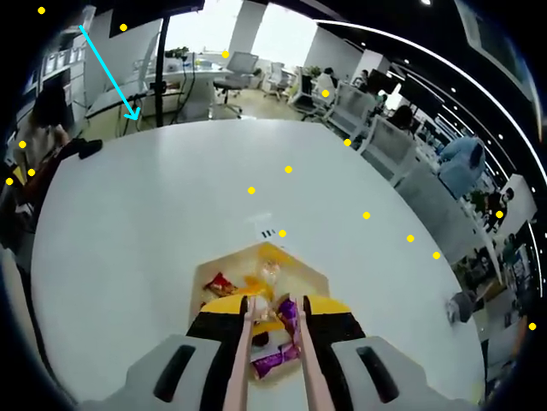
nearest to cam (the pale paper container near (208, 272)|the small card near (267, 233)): the pale paper container
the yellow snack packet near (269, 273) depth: 25.5cm
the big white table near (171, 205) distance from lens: 30.5cm
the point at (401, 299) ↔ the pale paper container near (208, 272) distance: 40.3cm
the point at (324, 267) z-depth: 31.4cm
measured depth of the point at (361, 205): 47.3cm
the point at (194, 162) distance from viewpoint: 40.0cm
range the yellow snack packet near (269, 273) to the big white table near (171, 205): 22.3cm
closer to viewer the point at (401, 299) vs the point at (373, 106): the point at (401, 299)
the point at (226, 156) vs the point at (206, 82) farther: the point at (206, 82)
